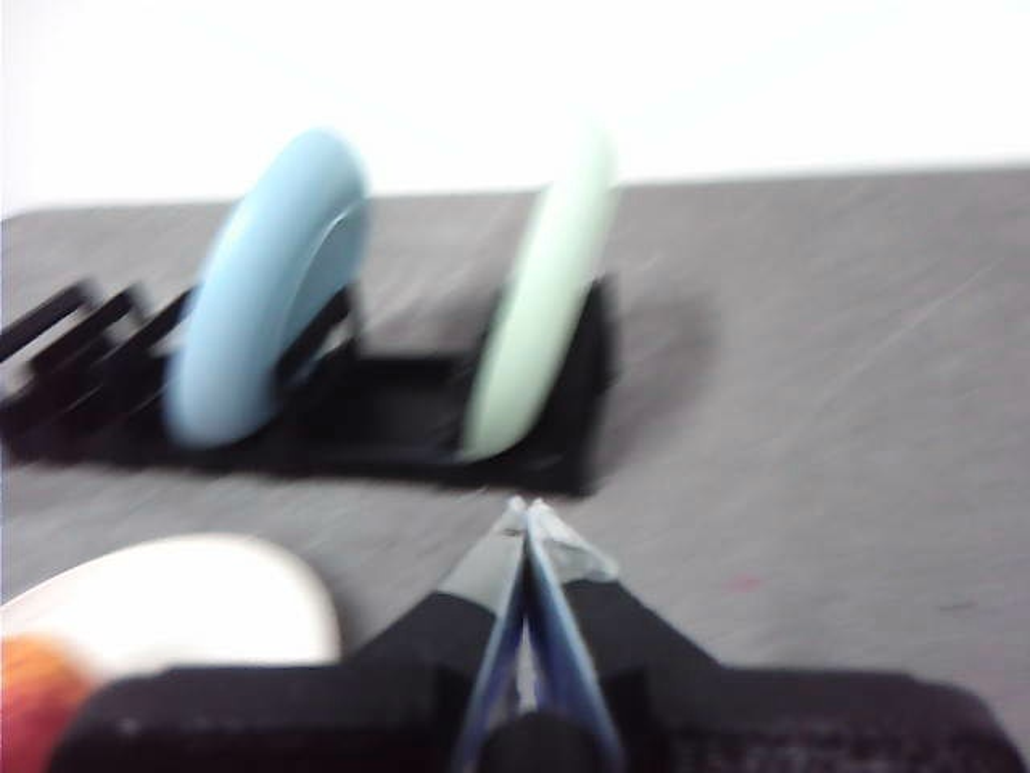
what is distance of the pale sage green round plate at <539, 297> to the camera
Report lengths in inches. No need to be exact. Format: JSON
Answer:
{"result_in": 12}
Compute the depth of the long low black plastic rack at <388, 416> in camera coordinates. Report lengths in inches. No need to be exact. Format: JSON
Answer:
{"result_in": 19}
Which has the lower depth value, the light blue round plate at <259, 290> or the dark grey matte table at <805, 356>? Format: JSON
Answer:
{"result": "light blue round plate"}
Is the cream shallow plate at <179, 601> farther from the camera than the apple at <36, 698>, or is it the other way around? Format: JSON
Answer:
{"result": "cream shallow plate"}
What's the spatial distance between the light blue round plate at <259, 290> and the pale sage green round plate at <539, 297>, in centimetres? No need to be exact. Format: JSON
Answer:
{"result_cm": 14}
